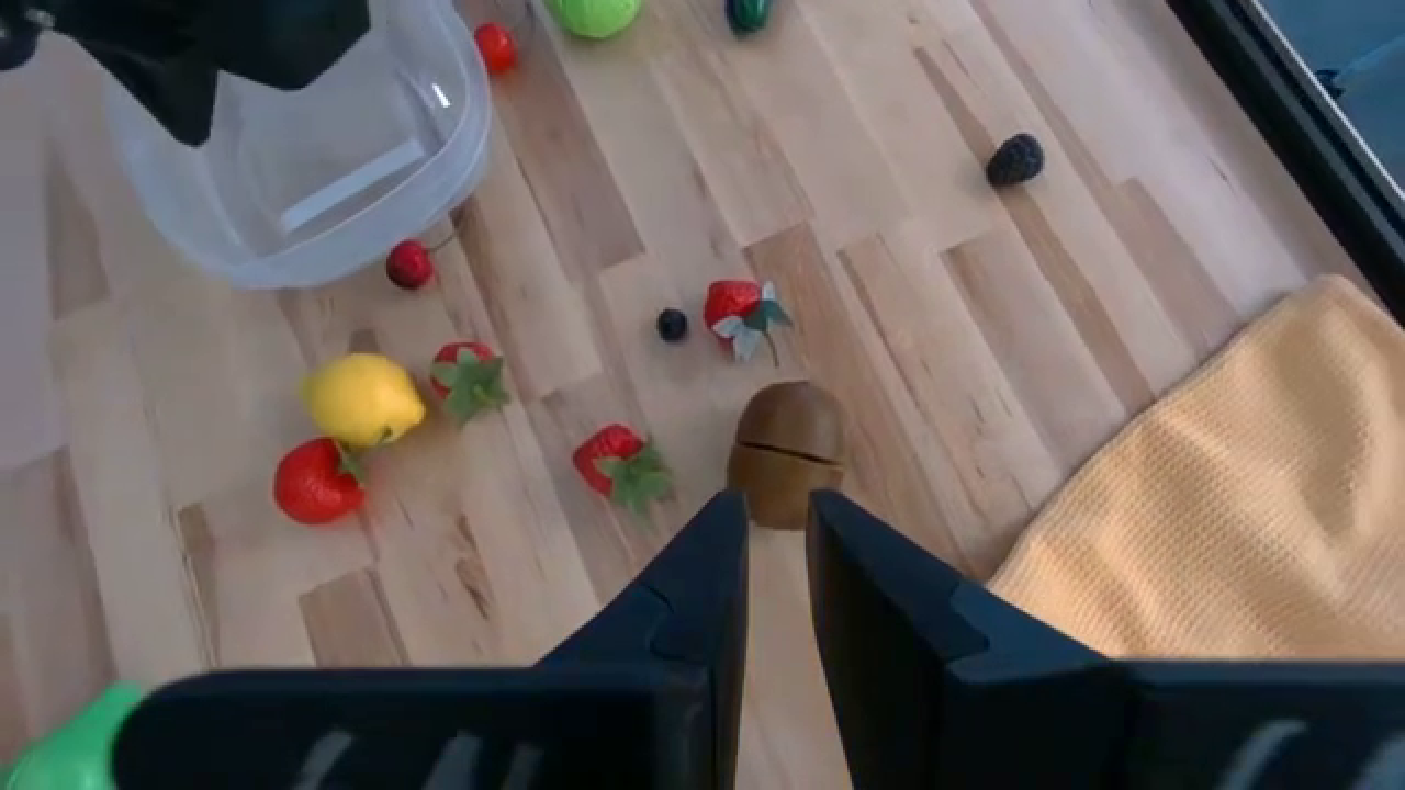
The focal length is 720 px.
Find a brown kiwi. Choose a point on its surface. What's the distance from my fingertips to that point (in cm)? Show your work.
Where the fingertips would meet: at (782, 519), depth ≈ 10.9 cm
Brown kiwi: at (787, 433), depth ≈ 29.9 cm
Ahead = object depth − fingertip depth = 29.9 − 10.9 = 19.0 cm
Right of the fingertips ≈ 2.0 cm
Down from the fingertips ≈ -0.4 cm
Total distance = √(ahead² + right² + down²) = √(19.0² + 2.0² + (-0.4)²) = 19.1 cm
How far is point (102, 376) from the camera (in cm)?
36.6
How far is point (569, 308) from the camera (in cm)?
36.5
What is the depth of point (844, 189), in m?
0.376
